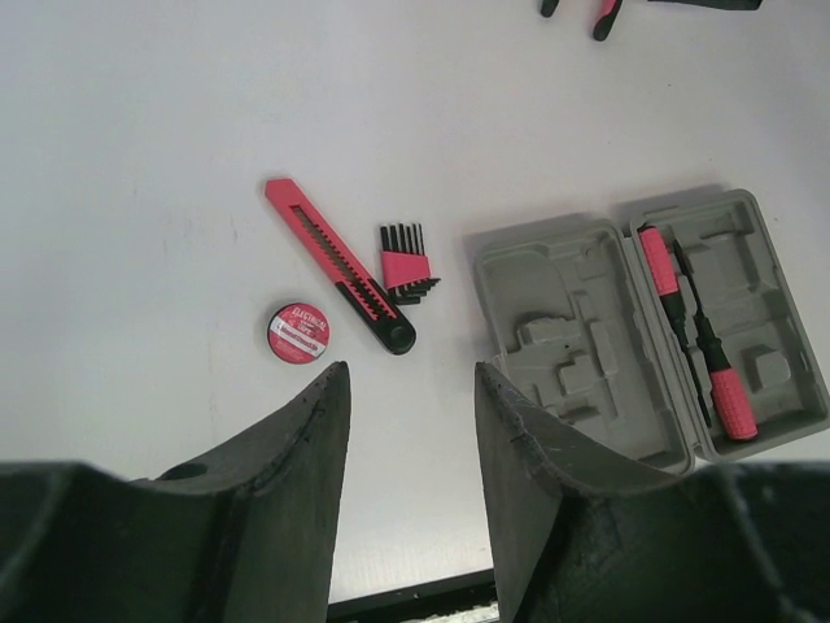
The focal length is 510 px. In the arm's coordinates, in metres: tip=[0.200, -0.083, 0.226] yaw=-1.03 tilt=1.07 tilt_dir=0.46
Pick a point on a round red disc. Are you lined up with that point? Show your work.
Round red disc: at (298, 330)
Where the gripper would land if lowered straight down: (371, 396)
Gap right in the image ≈ -0.051 m
Gap up in the image ≈ 0.045 m
Image right, in the arm's axes = (cos(yaw), sin(yaw)) = (cos(-1.03), sin(-1.03)) = (0.515, -0.857)
Image up, in the arm's axes = (-sin(yaw), cos(yaw)) = (0.857, 0.515)
Move = gap right * image right + gap up * image up = -0.051 * (0.515, -0.857) + 0.045 * (0.857, 0.515) = (0.012, 0.067) m
New position = tip + move = (0.200, -0.083) + (0.012, 0.067) = (0.212, -0.016) m
Length of the move = sqrt(0.012^2 + 0.067^2) = 0.068 m
Lined up (within 0.02 m)? 0.068 >= 0.02, so no
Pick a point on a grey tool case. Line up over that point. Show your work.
Grey tool case: at (586, 344)
Where the gripper would land if lowered straight down: (371, 396)
Gap right in the image ≈ 0.160 m
Gap up in the image ≈ 0.037 m
Image right, in the arm's axes = (cos(yaw), sin(yaw)) = (cos(-1.03), sin(-1.03)) = (0.515, -0.857)
Image up, in the arm's axes = (-sin(yaw), cos(yaw)) = (0.857, 0.515)
Move = gap right * image right + gap up * image up = 0.160 * (0.515, -0.857) + 0.037 * (0.857, 0.515) = (0.114, -0.118) m
New position = tip + move = (0.200, -0.083) + (0.114, -0.118) = (0.314, -0.201) m
Length of the move = sqrt(0.114^2 + (-0.118)^2) = 0.164 m
Lined up before the move (within 0.02 m)? 0.164 >= 0.02, so no
